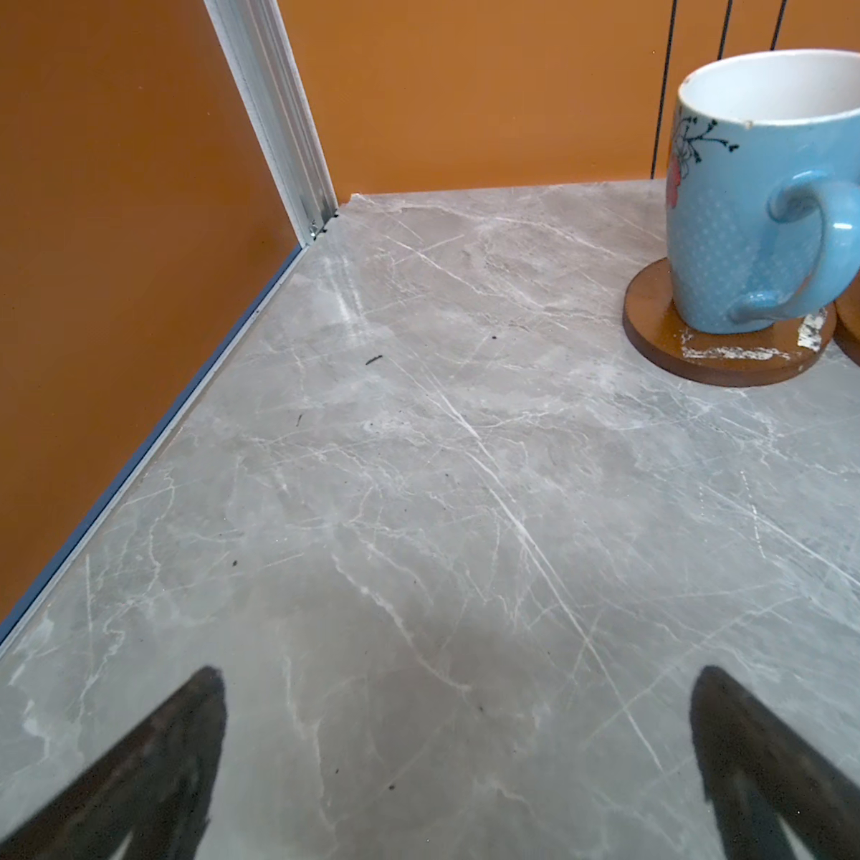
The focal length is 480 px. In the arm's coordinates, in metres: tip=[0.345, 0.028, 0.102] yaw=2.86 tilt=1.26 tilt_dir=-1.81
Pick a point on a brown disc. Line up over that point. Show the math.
Brown disc: pixel (725, 349)
Going straight down, the gripper lands at: (491, 797)
Error right in the picture ≈ 0.134 m
Error up in the picture ≈ 0.172 m
Picture right, in the arm's axes = (cos(yaw), sin(yaw)) = (cos(2.86), sin(2.86)) = (-0.961, 0.278)
Picture up, in the arm's axes = (-sin(yaw), cos(yaw)) = (-0.278, -0.961)
Move = error right · picture right + error up · picture up = 0.134 · (-0.961, 0.278) + 0.172 · (-0.278, -0.961) = (-0.177, -0.128) m
Goal = tip + move = (0.345, 0.028) + (-0.177, -0.128) = (0.168, -0.100) m
Distance to move = √((-0.177)² + (-0.128)²) = 0.218 m
Lined up already (within 0.02 m)? 0.218 ≥ 0.02, so no
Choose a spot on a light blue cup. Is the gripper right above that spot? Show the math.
Light blue cup: pixel (757, 202)
Going straight down, the gripper lands at: (491, 797)
Error right in the picture ≈ 0.126 m
Error up in the picture ≈ 0.166 m
Picture right, in the arm's axes = (cos(yaw), sin(yaw)) = (cos(2.86), sin(2.86)) = (-0.961, 0.278)
Picture up, in the arm's axes = (-sin(yaw), cos(yaw)) = (-0.278, -0.961)
Move = error right · picture right + error up · picture up = 0.126 · (-0.961, 0.278) + 0.166 · (-0.278, -0.961) = (-0.167, -0.124) m
Goal = tip + move = (0.345, 0.028) + (-0.167, -0.124) = (0.178, -0.096) m
Distance to move = √((-0.167)² + (-0.124)²) = 0.208 m
Lined up (within 0.02 m)? 0.208 ≥ 0.02, so no
